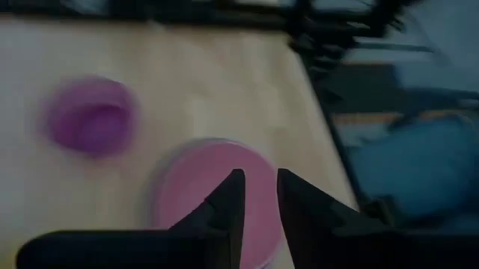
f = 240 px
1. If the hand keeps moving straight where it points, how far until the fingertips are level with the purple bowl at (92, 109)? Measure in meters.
0.250 m
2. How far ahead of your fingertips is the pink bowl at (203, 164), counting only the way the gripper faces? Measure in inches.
6.2 in
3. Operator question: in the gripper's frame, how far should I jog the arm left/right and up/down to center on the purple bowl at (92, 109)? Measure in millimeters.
left 231 mm, then down 27 mm
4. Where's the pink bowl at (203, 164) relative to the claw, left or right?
left
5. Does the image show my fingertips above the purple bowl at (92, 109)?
no
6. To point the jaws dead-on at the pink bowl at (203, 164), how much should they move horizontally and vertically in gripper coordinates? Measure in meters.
left 0.054 m, then down 0.069 m
